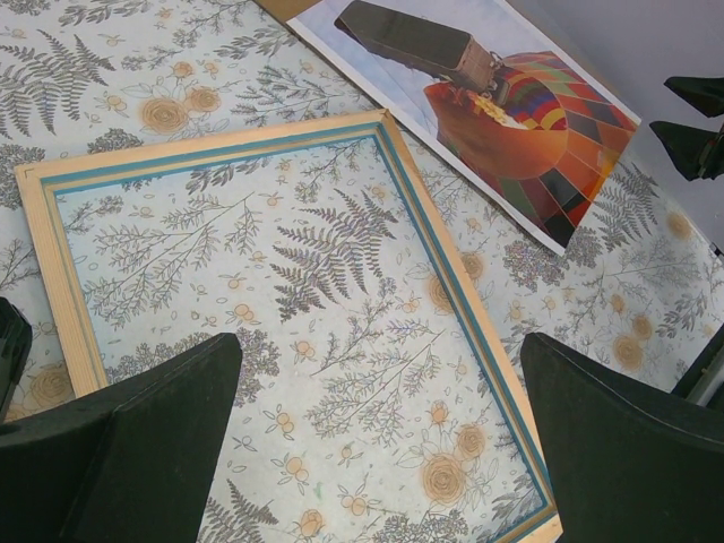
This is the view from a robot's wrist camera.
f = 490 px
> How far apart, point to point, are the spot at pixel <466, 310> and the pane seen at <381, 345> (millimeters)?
About 93 millimeters.
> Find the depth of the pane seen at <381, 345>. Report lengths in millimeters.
Looks like 437 millimeters.
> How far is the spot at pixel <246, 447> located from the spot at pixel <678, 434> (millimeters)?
It's about 354 millimeters.
